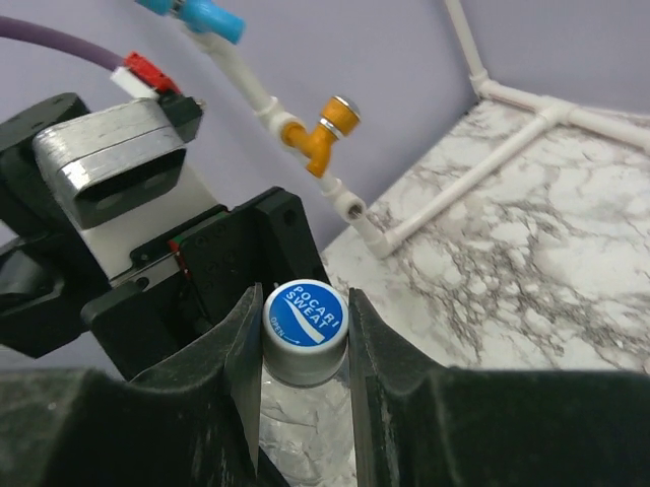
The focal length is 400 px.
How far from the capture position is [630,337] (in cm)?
42.0

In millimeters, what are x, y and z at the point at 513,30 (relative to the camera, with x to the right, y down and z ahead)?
(302, -352, 642)

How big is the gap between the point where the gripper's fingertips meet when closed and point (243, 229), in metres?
0.058

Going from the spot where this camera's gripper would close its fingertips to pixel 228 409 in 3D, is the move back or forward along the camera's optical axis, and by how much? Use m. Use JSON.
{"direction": "back", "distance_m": 0.077}

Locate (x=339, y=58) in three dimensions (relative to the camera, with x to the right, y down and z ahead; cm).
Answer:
(1.9, -31.2, 65.7)

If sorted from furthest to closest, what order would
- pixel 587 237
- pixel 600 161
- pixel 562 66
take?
pixel 562 66 > pixel 600 161 > pixel 587 237

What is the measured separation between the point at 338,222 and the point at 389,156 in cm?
16.5

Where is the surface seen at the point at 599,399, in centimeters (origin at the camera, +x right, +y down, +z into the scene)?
(2.2, 1.2, 3.2)

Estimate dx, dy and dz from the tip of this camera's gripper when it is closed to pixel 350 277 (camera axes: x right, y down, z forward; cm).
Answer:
(4.5, 3.4, 54.2)

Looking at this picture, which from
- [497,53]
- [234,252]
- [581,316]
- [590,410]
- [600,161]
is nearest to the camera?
[590,410]

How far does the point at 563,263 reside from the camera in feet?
1.663

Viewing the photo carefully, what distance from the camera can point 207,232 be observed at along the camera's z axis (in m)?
0.176

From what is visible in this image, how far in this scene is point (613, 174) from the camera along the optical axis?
542 mm

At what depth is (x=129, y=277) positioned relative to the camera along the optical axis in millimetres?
163

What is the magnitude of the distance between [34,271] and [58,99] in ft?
0.309

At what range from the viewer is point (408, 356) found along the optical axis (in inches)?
3.27

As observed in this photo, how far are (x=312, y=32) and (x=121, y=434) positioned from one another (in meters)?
0.677

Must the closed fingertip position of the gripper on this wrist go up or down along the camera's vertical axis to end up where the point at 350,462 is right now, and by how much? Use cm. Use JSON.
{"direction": "down", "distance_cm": 25.1}

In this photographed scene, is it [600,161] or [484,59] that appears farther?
[484,59]

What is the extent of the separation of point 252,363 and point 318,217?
2.247 feet

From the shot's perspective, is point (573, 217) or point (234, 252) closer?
point (234, 252)

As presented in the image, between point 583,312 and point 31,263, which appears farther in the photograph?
point 583,312

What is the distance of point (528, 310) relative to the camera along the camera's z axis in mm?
494

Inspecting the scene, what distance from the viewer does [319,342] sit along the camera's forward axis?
0.124 metres

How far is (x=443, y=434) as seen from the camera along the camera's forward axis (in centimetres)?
3.1

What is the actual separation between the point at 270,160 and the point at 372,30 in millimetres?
276

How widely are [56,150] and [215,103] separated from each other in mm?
522
